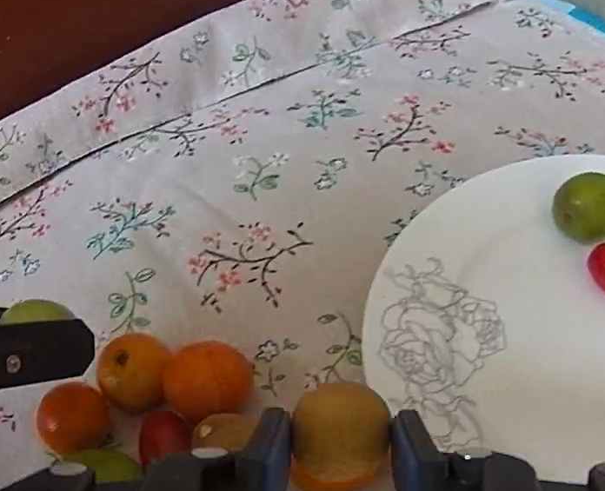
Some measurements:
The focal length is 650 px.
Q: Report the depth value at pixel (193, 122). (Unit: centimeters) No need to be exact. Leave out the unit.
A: 39
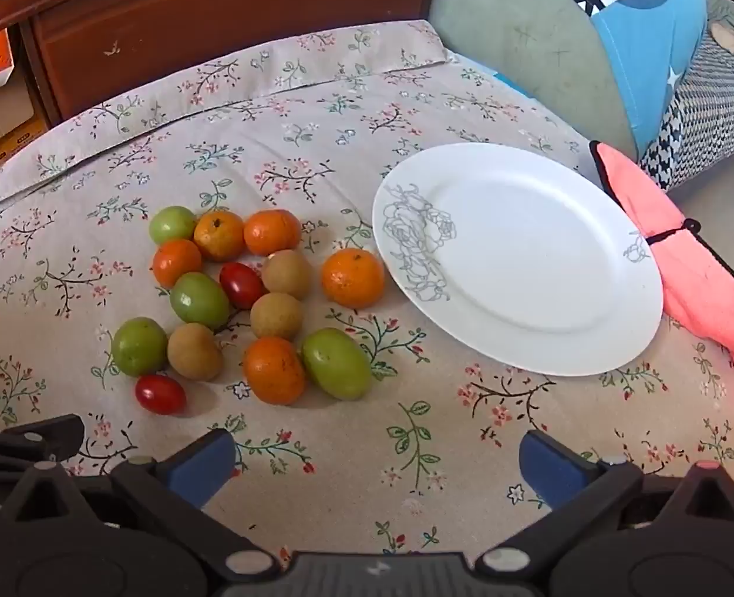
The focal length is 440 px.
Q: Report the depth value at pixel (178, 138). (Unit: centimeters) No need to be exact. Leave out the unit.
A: 34
